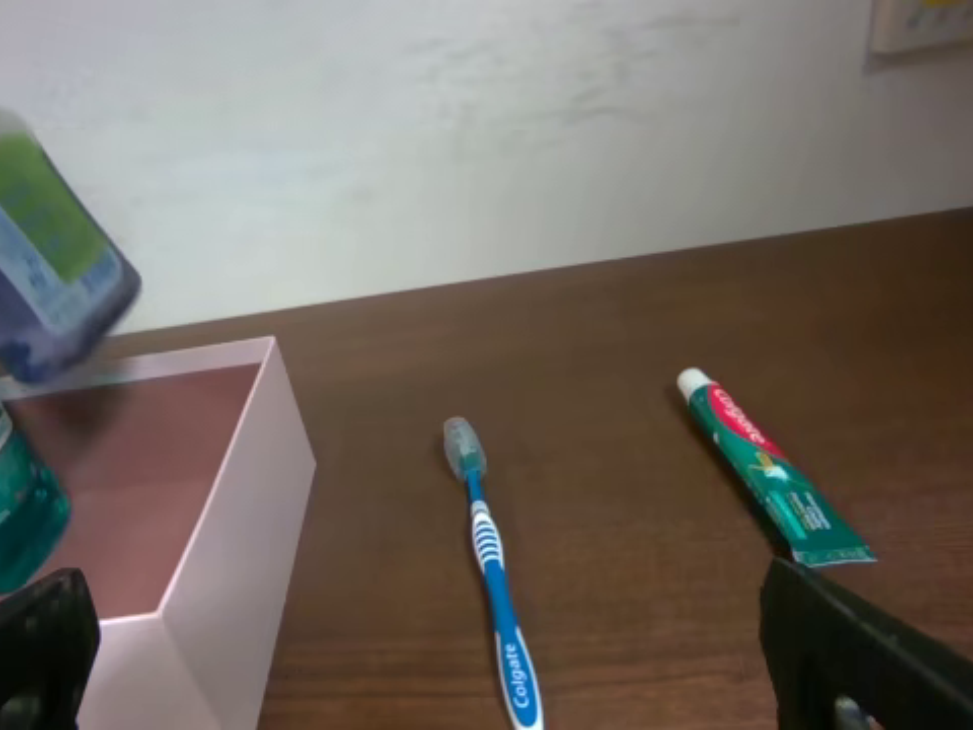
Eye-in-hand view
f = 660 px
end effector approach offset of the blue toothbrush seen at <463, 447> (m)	0.246
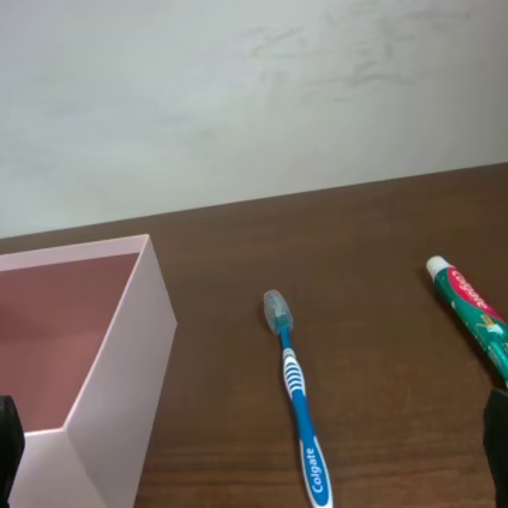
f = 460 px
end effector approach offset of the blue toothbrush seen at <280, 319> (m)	0.238
